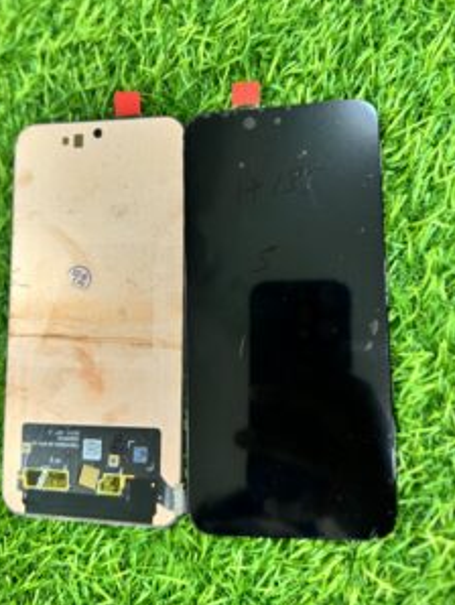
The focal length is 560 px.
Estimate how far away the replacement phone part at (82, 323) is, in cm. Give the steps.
Edge pixels: (92, 120), (92, 522)
Physical size ≈ 15.9 cm
Apparent size = 522 - 120 = 402 px
Distance from the camera = focal length * physical size / apparent size = 560 * 15.9 / 402 = 22.1 cm
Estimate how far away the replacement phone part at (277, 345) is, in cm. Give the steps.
Edge pixels: (285, 106), (293, 538)
Physical size ≈ 16.0 cm
Apparent size = sqrt((293 - 285)^2 + (538 - 106)^2) = 432 px
Distance from the camera = focal length * physical size / apparent size = 560 * 16.0 / 432 = 20.7 cm
